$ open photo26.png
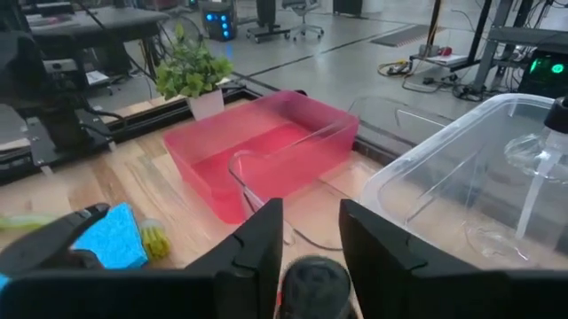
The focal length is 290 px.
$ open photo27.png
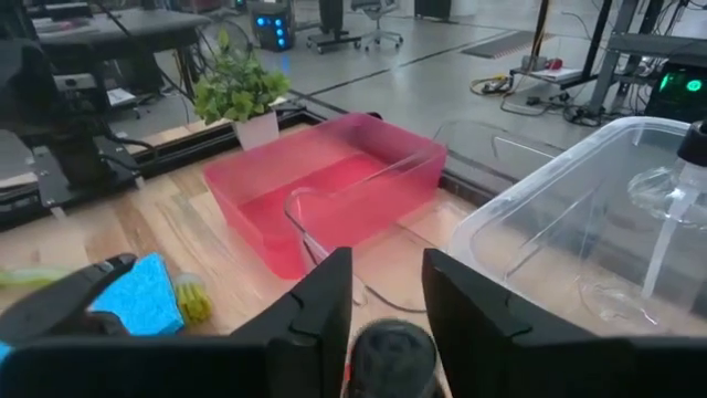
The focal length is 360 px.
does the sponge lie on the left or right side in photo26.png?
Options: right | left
left

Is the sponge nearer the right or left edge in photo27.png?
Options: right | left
left

